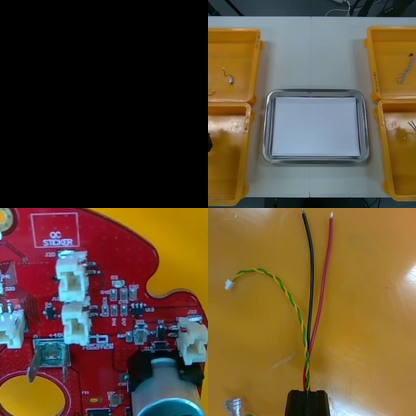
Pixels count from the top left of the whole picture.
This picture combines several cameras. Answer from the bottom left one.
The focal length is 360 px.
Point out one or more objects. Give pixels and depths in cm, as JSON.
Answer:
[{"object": "circuit board", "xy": [24, 288], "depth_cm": 9.6}]

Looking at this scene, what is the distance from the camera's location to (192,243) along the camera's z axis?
12.3 cm

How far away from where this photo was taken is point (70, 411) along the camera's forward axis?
11.6 centimetres

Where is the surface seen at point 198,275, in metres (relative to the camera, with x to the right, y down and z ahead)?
(0.034, -0.013, 0.128)

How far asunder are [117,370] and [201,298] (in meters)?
0.05

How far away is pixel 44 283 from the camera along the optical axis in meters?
0.10

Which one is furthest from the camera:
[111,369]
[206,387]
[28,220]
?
[206,387]

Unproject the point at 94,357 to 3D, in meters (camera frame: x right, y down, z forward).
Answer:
(-0.003, 0.013, 0.106)

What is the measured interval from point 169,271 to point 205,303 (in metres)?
0.02

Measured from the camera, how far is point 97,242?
0.09 m

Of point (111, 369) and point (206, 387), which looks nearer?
point (111, 369)

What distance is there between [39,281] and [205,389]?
0.297 ft

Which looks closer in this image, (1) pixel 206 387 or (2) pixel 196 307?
(2) pixel 196 307

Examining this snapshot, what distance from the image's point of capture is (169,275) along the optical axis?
0.423ft

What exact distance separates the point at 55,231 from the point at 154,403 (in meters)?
0.05

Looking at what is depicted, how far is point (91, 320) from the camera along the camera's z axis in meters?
0.10

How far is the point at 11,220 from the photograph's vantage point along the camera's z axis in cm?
8.8

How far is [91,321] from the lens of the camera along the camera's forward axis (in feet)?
0.33
